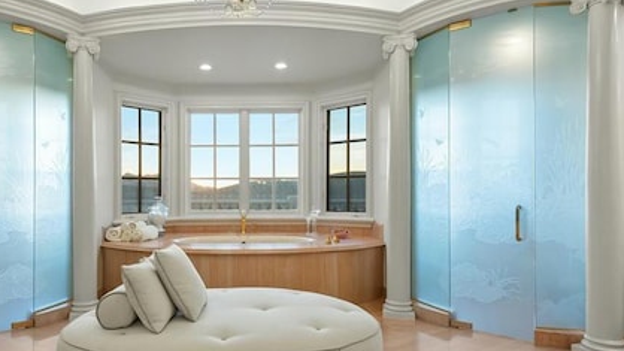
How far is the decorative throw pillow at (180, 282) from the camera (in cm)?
231.0
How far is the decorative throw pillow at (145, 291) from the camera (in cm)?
219.5
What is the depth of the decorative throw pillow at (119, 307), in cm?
223.4
